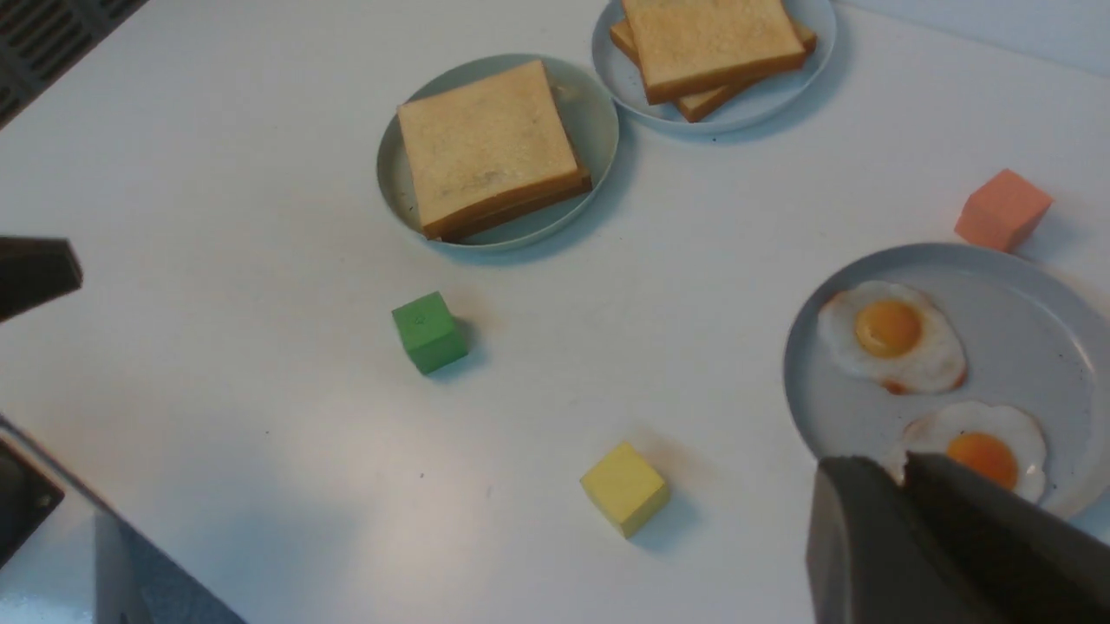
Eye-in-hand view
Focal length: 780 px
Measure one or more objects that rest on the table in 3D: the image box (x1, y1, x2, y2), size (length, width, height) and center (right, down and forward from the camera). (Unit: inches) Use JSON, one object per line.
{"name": "yellow cube", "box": [580, 442, 670, 538], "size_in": [1.5, 1.4, 1.5], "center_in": [1.6, 4.1, 17.7]}
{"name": "pink cube", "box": [955, 169, 1054, 252], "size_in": [1.5, 1.5, 1.4], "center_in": [11.0, -2.3, 19.3]}
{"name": "green cube", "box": [392, 291, 467, 374], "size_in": [1.4, 1.4, 1.5], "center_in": [-3.2, 0.6, 20.8]}

